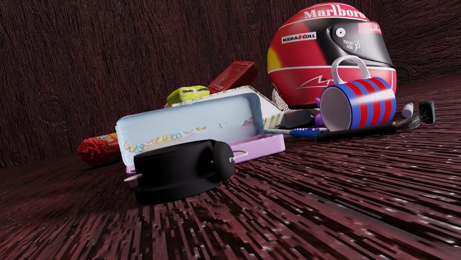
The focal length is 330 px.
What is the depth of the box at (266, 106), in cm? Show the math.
Endpoints: (174, 103), (278, 128)
Actual size: about 20.1 cm
Size in the image = sqrt((278 - 174)^2 + (128 - 103)^2) = 107 px
Distance from the camera = focal length * actual size / size in the image = 330 * 20.1 / 107 = 62.0 cm
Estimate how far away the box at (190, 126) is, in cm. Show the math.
Endpoints: (123, 162), (281, 134)
Actual size: about 21.8 cm
Size in the image = sqrt((281 - 123)^2 + (162 - 134)^2) = 160 px
Distance from the camera = focal length * actual size / size in the image = 330 * 21.8 / 160 = 45.0 cm
